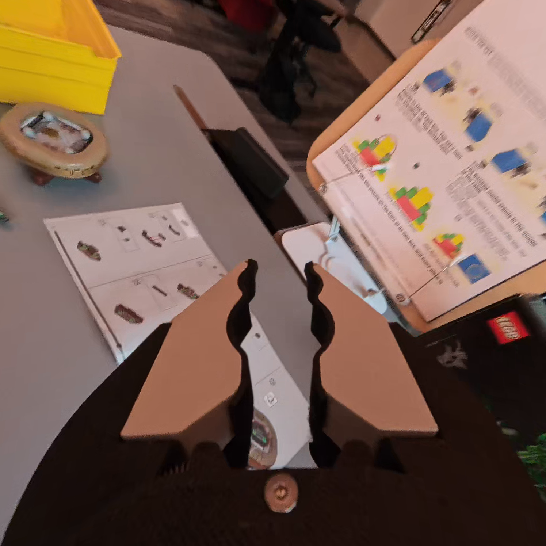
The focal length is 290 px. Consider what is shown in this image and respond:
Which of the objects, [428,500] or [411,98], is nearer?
[428,500]

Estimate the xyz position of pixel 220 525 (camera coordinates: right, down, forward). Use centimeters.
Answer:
(-0.8, 4.0, 4.5)

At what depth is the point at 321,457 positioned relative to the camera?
1.153ft

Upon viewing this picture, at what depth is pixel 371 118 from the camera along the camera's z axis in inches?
16.14

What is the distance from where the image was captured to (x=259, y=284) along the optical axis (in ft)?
1.514

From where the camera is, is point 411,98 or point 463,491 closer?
point 463,491

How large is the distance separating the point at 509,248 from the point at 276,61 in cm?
244.3

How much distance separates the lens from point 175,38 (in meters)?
2.225

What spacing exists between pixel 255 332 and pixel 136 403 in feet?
1.126

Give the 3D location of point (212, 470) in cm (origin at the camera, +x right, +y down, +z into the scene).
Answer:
(-1.1, 3.7, 5.3)

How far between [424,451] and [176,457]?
51mm

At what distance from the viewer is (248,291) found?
0.377ft

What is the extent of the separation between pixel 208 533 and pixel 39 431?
0.987 ft

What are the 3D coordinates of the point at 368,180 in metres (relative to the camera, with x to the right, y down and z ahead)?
(0.134, -0.127, 0.413)

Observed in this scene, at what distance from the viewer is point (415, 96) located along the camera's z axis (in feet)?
1.252

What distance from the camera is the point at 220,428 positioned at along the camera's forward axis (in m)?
0.068

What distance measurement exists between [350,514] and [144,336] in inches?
12.67

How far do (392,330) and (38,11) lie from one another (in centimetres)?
71.5

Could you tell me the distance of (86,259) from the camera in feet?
1.164

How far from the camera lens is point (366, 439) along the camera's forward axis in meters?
0.061
